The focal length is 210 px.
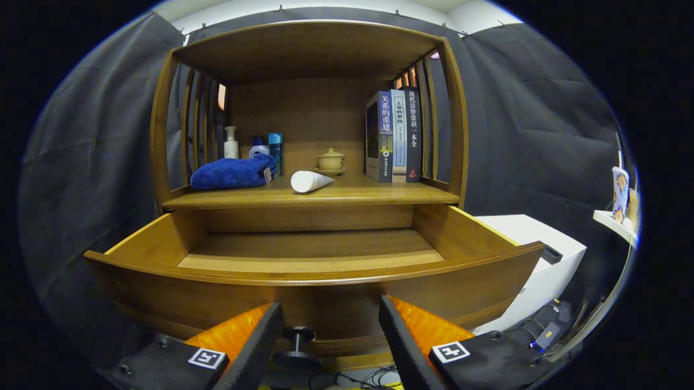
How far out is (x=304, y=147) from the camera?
26.13 inches

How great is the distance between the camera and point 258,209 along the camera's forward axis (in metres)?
0.449

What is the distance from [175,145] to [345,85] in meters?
0.986

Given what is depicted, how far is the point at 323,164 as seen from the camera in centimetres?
59.2

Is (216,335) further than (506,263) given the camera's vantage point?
No

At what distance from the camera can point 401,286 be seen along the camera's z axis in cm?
13.8

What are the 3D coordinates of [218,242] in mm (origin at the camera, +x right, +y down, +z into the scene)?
(-283, 116, 405)

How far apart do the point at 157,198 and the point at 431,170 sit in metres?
0.576

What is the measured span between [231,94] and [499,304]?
2.908 feet

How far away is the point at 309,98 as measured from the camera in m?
0.632

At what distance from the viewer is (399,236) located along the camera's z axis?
45.6 centimetres

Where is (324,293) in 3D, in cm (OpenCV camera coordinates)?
(-1.5, 7.6, 13.0)

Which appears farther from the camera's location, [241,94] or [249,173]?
[241,94]

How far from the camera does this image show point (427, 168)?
0.488m

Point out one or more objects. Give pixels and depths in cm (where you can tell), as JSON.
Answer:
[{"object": "white tube", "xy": [310, 181], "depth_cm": 34.7}, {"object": "curved-front brown wooden drawer", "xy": [322, 282], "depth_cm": 12.8}, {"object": "white pump bottle", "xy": [231, 144], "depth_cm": 57.2}, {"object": "small dark round drawer knob", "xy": [297, 346]}, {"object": "small lidded ceramic cup", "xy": [331, 160], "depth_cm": 58.5}, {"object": "wooden worktop", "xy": [361, 193], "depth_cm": 36.6}]

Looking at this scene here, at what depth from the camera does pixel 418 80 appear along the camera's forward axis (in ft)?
1.514

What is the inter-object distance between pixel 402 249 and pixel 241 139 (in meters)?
0.606

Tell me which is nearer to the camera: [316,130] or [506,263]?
[506,263]
